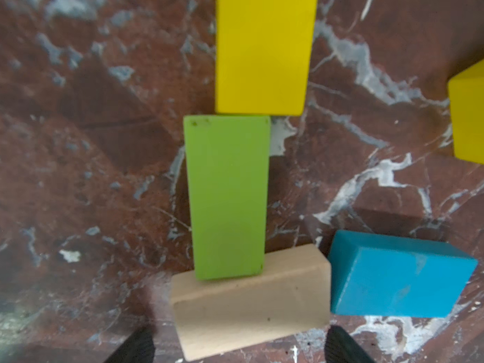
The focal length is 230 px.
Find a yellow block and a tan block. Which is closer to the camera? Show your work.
Yellow block: at (263, 54), depth ≈ 6.1 cm
Tan block: at (249, 302), depth ≈ 8.6 cm
Depths: 6.1 < 8.6
Closer: yellow block
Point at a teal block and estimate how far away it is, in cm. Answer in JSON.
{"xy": [400, 274], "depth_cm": 9.3}
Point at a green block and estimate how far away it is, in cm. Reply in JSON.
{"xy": [228, 197], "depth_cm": 7.2}
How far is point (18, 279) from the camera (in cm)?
8.4
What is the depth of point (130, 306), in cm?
9.5
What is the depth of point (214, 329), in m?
0.088
